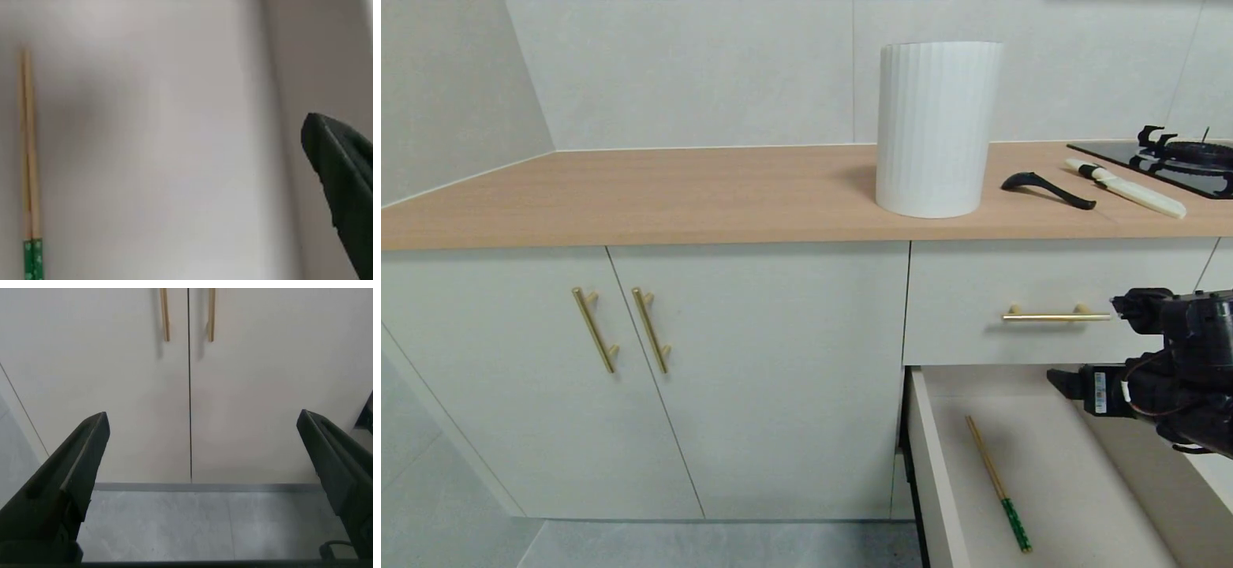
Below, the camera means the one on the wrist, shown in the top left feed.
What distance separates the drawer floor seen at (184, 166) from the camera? 0.393 meters
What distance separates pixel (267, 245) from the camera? 0.394 meters
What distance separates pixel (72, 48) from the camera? 0.392 meters
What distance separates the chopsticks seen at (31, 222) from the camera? 0.350 meters
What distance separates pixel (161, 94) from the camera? 0.399 meters
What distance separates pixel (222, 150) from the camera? 0.403 meters
